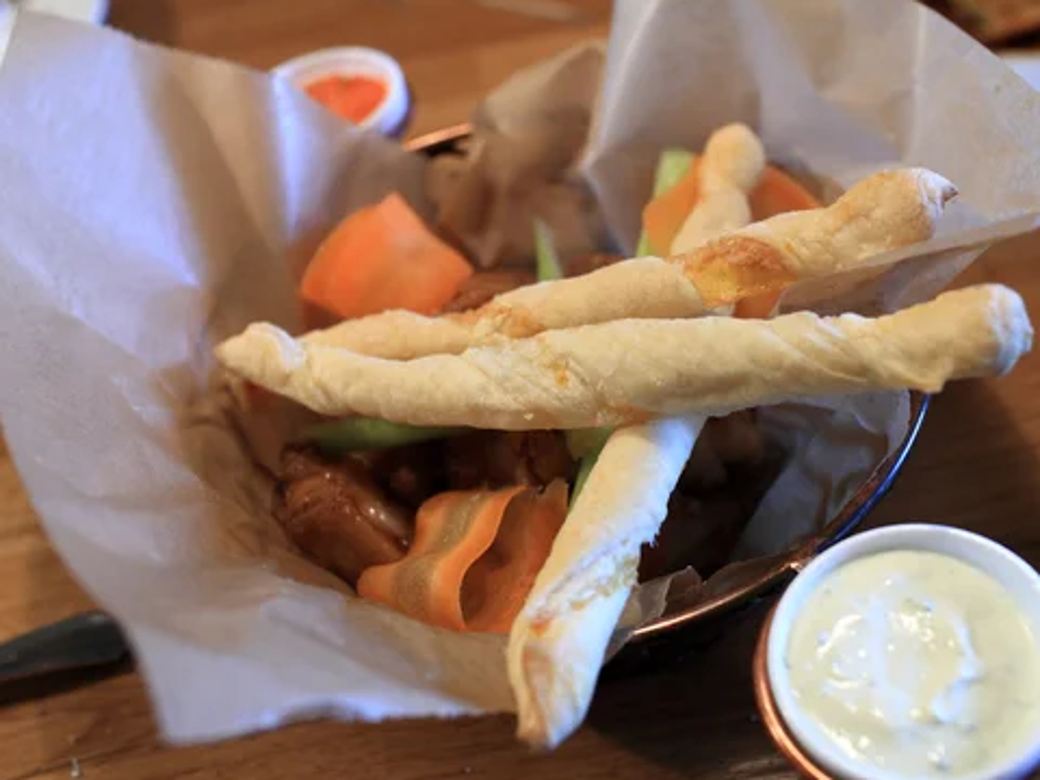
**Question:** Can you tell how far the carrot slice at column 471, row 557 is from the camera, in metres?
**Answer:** 0.367 m

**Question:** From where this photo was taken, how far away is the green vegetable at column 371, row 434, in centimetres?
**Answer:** 40.2 cm

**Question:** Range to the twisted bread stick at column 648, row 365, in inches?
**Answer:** 13.7 in

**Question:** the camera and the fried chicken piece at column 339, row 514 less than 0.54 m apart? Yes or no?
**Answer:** yes

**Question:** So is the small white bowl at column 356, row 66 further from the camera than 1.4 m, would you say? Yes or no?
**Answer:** no

